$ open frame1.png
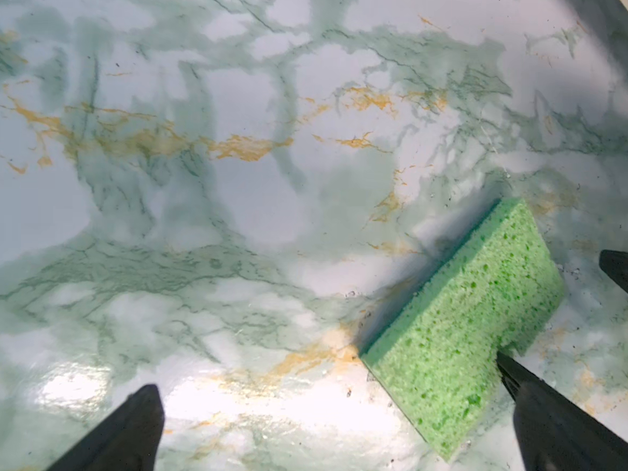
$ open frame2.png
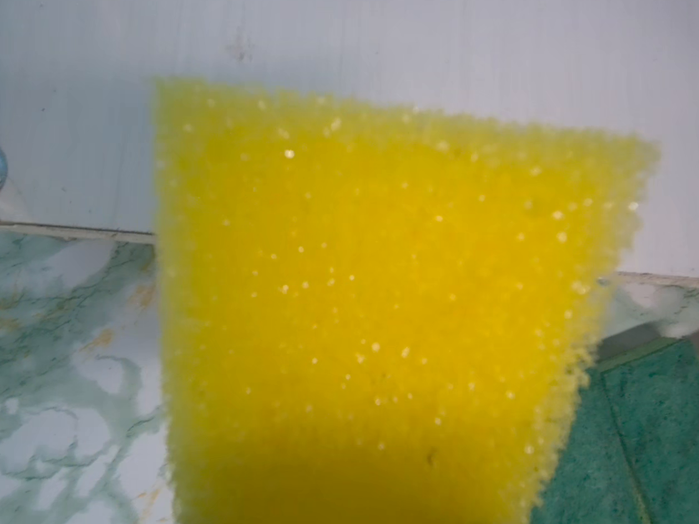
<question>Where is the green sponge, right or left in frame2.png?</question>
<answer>right</answer>
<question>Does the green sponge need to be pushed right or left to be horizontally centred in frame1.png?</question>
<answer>left</answer>
